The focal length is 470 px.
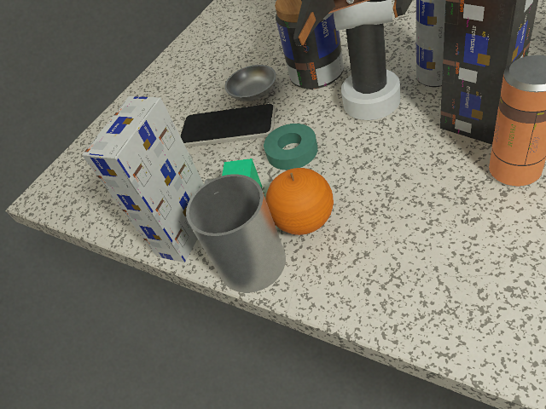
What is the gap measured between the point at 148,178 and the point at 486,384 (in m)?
0.358

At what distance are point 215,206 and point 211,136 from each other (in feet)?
0.682

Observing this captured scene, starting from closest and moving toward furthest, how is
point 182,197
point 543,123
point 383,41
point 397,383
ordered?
point 543,123 < point 182,197 < point 383,41 < point 397,383

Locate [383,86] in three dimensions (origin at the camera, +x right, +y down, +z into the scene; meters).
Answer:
(0.144, -0.154, 0.616)

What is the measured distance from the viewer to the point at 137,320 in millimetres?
1435

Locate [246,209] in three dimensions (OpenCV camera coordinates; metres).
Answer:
(-0.028, 0.005, 0.512)

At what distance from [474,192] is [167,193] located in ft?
1.099

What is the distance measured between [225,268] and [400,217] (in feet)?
0.659

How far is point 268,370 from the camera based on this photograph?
48.86 inches

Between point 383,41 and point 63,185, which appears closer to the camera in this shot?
point 383,41

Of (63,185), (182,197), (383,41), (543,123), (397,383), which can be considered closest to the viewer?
(543,123)

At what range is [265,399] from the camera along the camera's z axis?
47.00 inches

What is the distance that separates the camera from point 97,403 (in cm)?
129.1

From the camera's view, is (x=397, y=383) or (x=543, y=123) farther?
(x=397, y=383)

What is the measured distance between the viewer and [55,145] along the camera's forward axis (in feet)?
7.075

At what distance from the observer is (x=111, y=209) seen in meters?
0.640

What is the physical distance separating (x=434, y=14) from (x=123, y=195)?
0.419 meters

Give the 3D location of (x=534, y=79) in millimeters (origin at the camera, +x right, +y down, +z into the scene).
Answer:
(233, -111, 420)

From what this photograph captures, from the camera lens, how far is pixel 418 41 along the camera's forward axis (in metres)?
0.612

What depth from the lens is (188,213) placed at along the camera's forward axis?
45.5 cm

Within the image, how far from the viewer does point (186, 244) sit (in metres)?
0.547

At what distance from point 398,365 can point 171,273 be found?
10.59 inches
